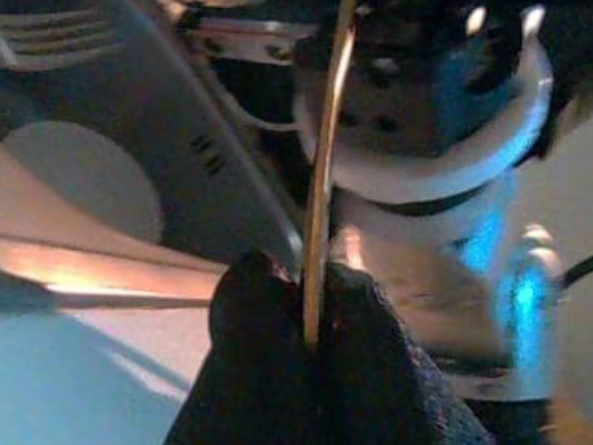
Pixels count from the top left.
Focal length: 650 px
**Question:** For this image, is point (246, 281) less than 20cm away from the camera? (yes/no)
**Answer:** Yes.

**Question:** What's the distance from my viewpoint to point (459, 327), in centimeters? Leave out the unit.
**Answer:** 24.9

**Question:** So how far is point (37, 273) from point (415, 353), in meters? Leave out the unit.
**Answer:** 0.138

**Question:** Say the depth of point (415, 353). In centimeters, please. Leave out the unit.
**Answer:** 7.5

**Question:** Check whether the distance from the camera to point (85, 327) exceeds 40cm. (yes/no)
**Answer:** No.

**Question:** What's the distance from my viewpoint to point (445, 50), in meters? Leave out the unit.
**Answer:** 0.131

